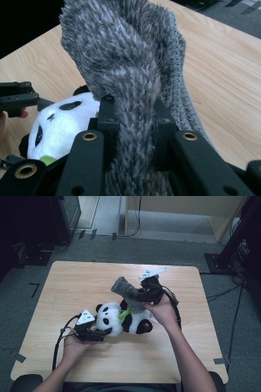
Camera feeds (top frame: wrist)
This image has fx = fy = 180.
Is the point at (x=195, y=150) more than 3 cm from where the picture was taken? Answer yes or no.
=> yes
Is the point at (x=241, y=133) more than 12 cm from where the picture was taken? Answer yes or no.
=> yes
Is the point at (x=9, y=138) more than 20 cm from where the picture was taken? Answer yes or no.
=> yes
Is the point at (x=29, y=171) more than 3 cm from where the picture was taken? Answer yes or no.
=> yes
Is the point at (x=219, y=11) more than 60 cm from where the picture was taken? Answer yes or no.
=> yes
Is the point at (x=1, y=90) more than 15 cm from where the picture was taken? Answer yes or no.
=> yes
